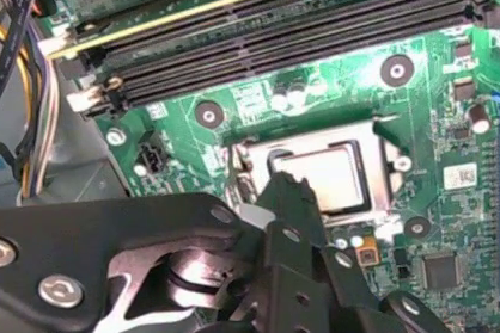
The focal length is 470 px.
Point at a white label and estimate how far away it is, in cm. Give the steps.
Position in the image: (458, 176)
Edges: (444, 178), (476, 174)
Span in pixels = √((476 − 444)² + (178 − 174)²) = 32 px
Actual span ≈ 1.3 cm
Depth = focal length × actual span / span in pixels = 470 × 1.3 / 32 = 19.1 cm
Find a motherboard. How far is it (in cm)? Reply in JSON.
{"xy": [380, 76], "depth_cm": 17.8}
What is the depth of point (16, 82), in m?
0.21
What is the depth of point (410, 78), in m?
0.18
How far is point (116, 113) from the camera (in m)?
0.18
